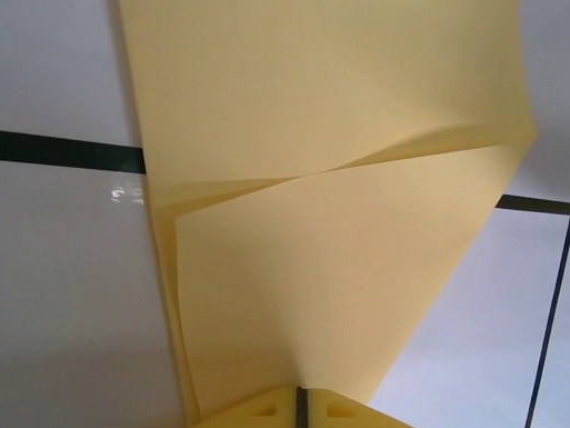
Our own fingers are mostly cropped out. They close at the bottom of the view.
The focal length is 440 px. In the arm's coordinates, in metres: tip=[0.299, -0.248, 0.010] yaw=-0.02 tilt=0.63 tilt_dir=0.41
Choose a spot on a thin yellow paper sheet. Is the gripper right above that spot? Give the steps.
Thin yellow paper sheet: at (338, 130)
Where the gripper would land: (295, 405)
Gap right in the image ≈ 0.010 m
Gap up in the image ≈ 0.058 m
Image right, in the arm's axes = (cos(yaw), sin(yaw)) = (cos(-0.02), sin(-0.02)) = (1.000, -0.020)
Image up, in the arm's axes = (-sin(yaw), cos(yaw)) = (0.020, 1.000)
Move = gap right · image right + gap up · image up = 0.010 · (1.000, -0.020) + 0.058 · (0.020, 1.000) = (0.011, 0.058) m
Target = tip + move = (0.299, -0.248) + (0.011, 0.058) = (0.310, -0.190) m
Distance to move = √(0.011² + 0.058²) = 0.059 m
Lined up (within 0.02 m)? 0.059 ≥ 0.02, so no
